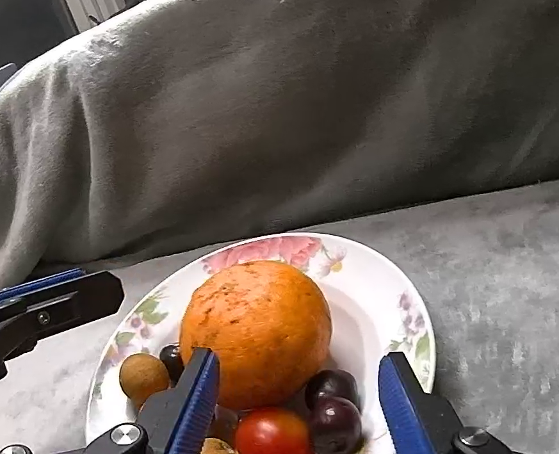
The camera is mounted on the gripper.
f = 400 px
[INFO] the brown longan at x=143, y=376 camera depth: 0.174 metres
